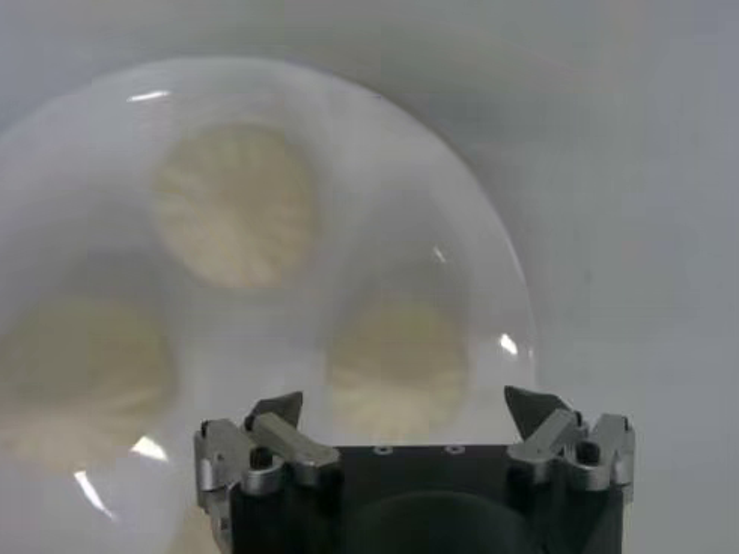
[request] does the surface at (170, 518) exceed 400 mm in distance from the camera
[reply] no
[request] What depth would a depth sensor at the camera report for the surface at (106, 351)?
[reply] around 255 mm
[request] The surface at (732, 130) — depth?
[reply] around 334 mm
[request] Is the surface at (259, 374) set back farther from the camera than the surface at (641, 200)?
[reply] no
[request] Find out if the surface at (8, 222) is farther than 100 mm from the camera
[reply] yes
